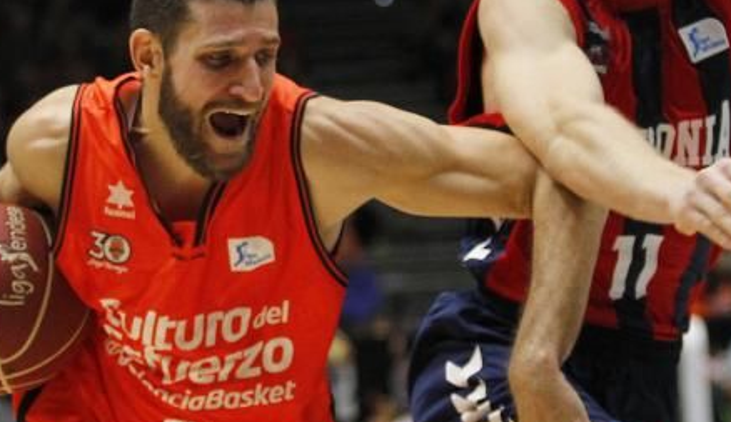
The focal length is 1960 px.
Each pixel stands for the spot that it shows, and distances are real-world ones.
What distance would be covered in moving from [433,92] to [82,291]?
14.0 metres

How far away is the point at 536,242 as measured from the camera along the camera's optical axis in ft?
12.4

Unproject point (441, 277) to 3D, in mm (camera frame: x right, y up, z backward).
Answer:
(619, -545, -16150)

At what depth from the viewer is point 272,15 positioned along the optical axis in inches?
160

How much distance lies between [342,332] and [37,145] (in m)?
8.21

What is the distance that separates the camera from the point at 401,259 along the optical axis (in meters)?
16.5

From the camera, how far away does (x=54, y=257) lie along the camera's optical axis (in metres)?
4.08

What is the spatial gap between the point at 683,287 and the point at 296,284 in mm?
889

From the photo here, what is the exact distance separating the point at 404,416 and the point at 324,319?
23.8 ft

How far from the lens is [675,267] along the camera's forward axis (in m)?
4.31

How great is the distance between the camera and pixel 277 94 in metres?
4.18

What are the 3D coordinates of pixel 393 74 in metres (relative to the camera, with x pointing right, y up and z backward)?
(0.27, 1.32, -18.99)

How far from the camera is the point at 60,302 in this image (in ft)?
13.5

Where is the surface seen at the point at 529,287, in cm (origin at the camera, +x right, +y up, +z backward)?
(32, -15, -382)

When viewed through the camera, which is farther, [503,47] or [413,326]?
[413,326]

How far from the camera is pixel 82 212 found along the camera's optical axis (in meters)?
4.08

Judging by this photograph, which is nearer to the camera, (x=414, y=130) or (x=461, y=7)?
(x=414, y=130)

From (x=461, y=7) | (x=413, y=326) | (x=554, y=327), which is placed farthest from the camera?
(x=461, y=7)

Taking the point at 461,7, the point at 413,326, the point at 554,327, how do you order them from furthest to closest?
the point at 461,7 > the point at 413,326 > the point at 554,327

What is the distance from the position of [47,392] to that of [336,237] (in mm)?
750

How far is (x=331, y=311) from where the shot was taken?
413 centimetres

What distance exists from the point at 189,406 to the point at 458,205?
708mm
